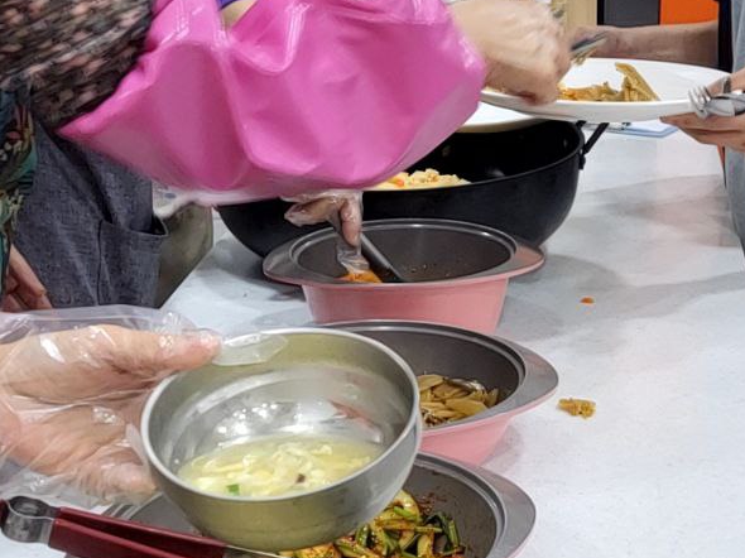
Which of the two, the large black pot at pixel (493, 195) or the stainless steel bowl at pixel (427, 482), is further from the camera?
large black pot
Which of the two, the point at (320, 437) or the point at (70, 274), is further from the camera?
point at (70, 274)
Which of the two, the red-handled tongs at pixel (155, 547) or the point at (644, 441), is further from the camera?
point at (644, 441)
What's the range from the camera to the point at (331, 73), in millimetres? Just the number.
1137
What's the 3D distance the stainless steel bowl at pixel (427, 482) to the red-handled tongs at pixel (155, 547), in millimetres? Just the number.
190
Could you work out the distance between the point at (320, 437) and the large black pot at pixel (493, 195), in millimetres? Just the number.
539
